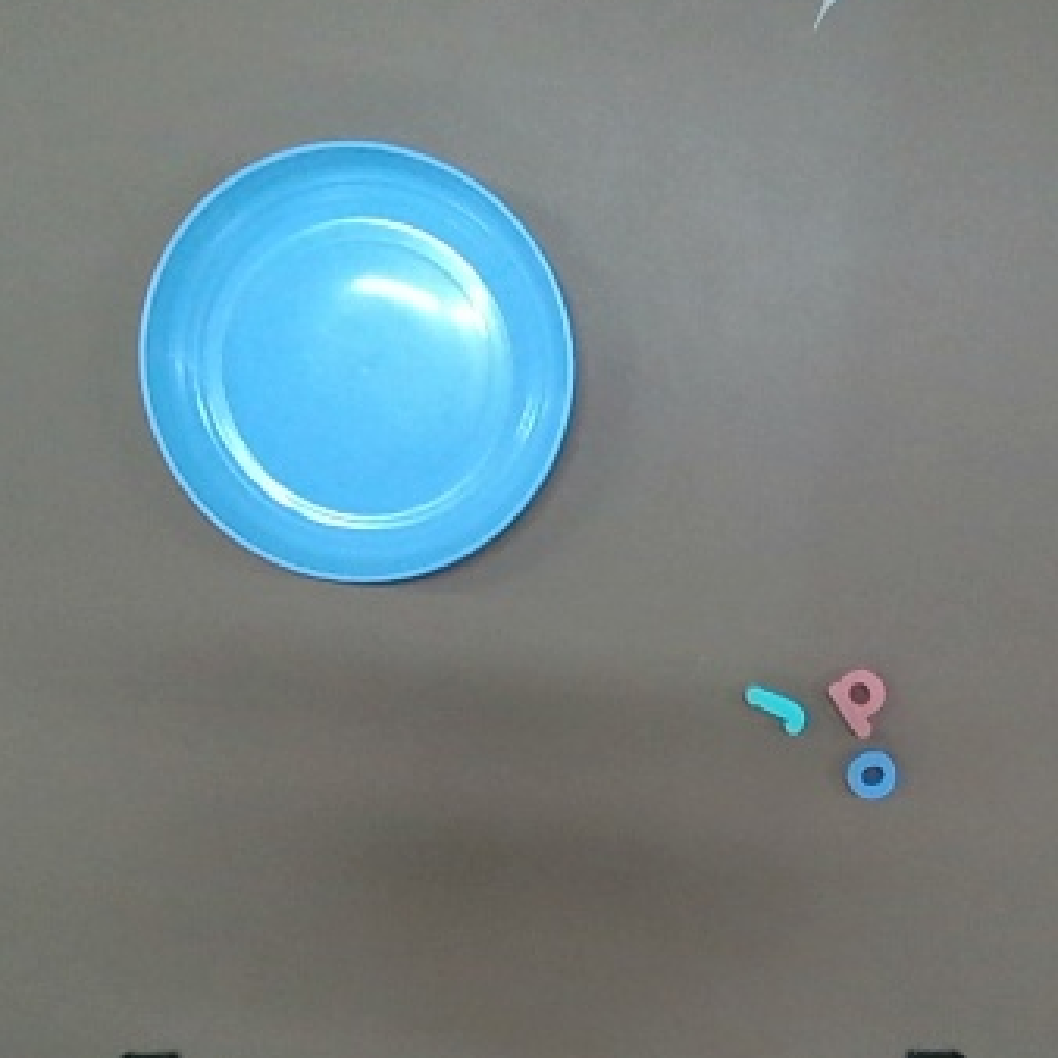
> Could you tell me the width of the blue plate at x=352, y=320?
0.20 m
